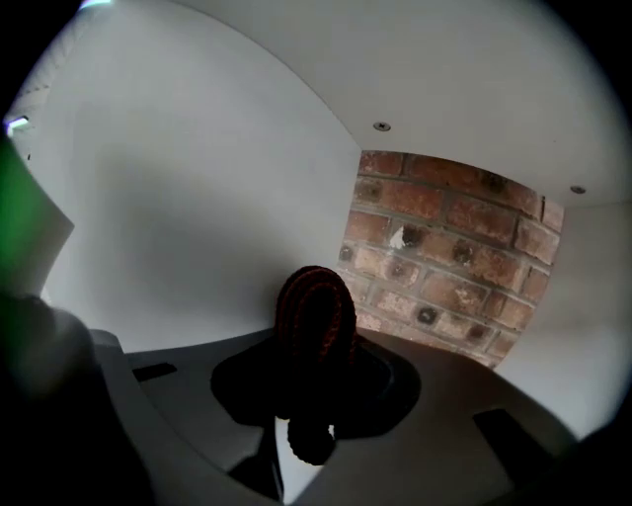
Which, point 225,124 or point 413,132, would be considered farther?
point 413,132

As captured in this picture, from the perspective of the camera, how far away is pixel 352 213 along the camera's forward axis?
26.1cm

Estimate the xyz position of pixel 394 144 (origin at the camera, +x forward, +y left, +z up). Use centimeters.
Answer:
(12.2, -7.8, 10.7)

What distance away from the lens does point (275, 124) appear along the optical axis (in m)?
0.06

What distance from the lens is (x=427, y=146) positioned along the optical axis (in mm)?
104

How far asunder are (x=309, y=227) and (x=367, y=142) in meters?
0.11

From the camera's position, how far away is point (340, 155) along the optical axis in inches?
4.78

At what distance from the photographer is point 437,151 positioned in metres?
0.10

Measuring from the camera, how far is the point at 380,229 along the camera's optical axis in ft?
0.78

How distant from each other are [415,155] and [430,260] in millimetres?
165

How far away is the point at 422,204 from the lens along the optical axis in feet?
0.64

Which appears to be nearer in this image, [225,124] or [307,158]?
[225,124]

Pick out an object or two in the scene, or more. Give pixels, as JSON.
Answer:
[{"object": "cloth", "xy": [314, 311]}]

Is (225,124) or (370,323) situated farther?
(370,323)

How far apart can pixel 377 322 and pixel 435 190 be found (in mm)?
248

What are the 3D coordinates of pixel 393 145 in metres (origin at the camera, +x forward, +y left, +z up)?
(0.124, -0.078, 0.108)

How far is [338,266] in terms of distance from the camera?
29.0cm

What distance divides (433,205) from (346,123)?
0.569 feet
